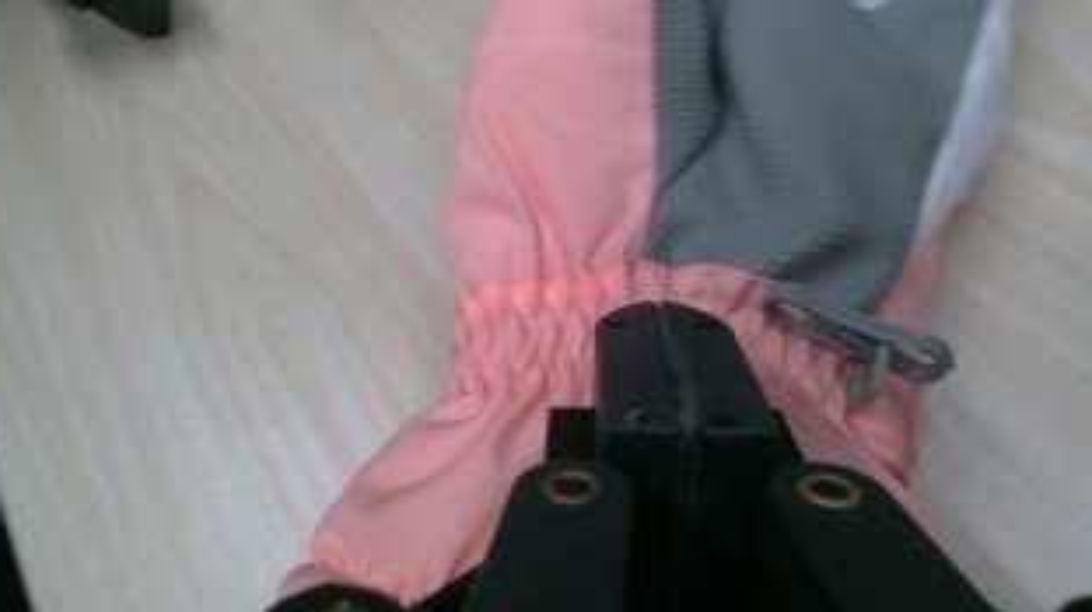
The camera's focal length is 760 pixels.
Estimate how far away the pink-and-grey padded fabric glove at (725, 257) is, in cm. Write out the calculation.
Real span ≈ 9.7 cm
Opposite edges: (453, 203), (930, 298)
Apparent span = sqrt((930 - 453)^2 + (298 - 203)^2) = 486 px
Depth = focal length * real span / apparent span = 760 * 9.7 / 486 = 15.2 cm
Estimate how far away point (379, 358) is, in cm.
16.8
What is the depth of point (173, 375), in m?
0.177
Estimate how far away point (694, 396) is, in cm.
8.4
